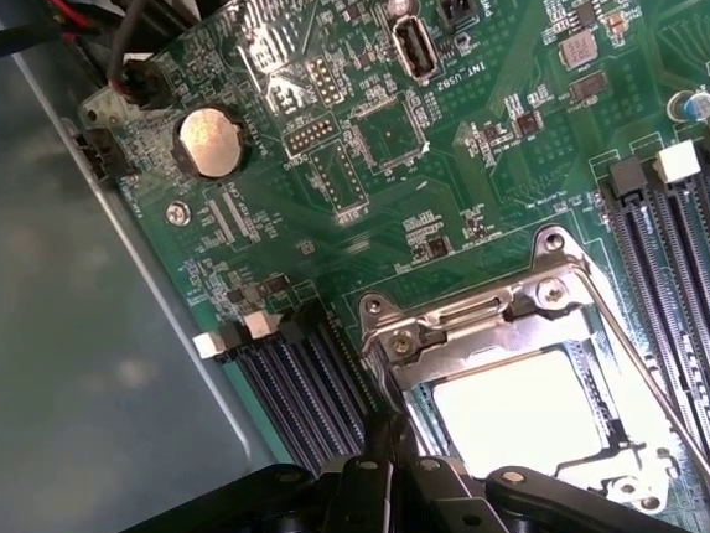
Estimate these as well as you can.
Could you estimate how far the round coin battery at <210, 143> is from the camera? 14.3 cm
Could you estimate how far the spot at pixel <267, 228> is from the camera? 15.4 cm
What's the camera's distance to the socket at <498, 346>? 14.2 cm
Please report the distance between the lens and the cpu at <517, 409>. 14.7 cm
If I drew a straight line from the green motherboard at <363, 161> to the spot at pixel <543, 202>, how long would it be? 5.1 cm
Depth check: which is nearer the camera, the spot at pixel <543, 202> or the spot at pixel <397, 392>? the spot at pixel <543, 202>
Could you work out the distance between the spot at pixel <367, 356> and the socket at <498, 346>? 4.1 cm
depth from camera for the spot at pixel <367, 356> 15.5 cm
